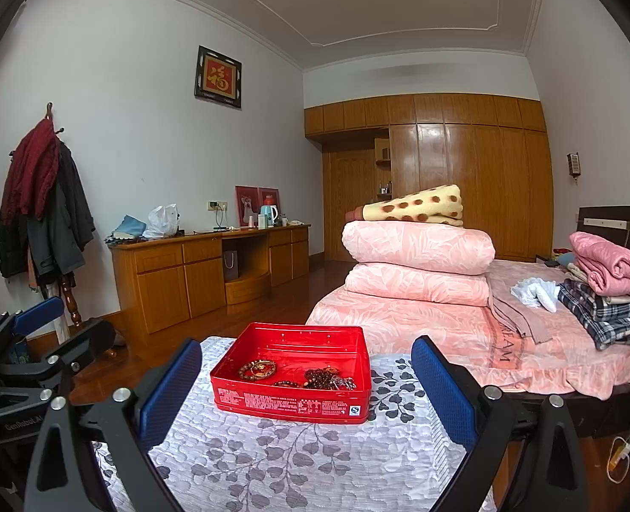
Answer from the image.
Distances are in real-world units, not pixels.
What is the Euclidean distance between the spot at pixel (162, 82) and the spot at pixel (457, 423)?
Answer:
8.9 feet
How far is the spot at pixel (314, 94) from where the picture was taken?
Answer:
12.2 feet
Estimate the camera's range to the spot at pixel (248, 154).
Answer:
9.3 feet
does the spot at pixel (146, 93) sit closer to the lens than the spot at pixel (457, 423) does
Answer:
No
